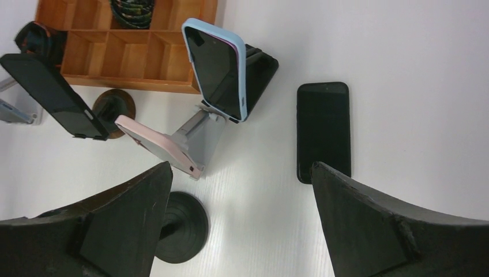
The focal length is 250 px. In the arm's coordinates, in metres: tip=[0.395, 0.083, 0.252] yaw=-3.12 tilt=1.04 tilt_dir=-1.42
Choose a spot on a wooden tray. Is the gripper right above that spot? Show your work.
Wooden tray: pixel (119, 57)
Where the gripper would land: (276, 172)
Gap right in the picture ≈ -0.283 m
Gap up in the picture ≈ 0.209 m
Picture right, in the arm's axes = (cos(yaw), sin(yaw)) = (cos(-3.12), sin(-3.12)) = (-1.000, -0.022)
Picture up, in the arm's axes = (-sin(yaw), cos(yaw)) = (0.022, -1.000)
Move = gap right * picture right + gap up * picture up = -0.283 * (-1.000, -0.022) + 0.209 * (0.022, -1.000) = (0.288, -0.203) m
New position = tip + move = (0.395, 0.083) + (0.288, -0.203) = (0.683, -0.120) m
Length of the move = sqrt(0.288^2 + (-0.203)^2) = 0.352 m
Lined up (within 0.02 m)? 0.352 >= 0.02, so no
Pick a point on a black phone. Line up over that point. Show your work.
Black phone: pixel (323, 97)
Where the gripper would land: (276, 172)
Gap right in the picture ≈ 0.072 m
Gap up in the picture ≈ 0.108 m
Picture right, in the arm's axes = (cos(yaw), sin(yaw)) = (cos(-3.12), sin(-3.12)) = (-1.000, -0.022)
Picture up, in the arm's axes = (-sin(yaw), cos(yaw)) = (0.022, -1.000)
Move = gap right * picture right + gap up * picture up = 0.072 * (-1.000, -0.022) + 0.108 * (0.022, -1.000) = (-0.070, -0.110) m
New position = tip + move = (0.395, 0.083) + (-0.070, -0.110) = (0.325, -0.027) m
Length of the move = sqrt((-0.070)^2 + (-0.110)^2) = 0.130 m
Lined up to begin with (within 0.02 m)? 0.130 >= 0.02, so no
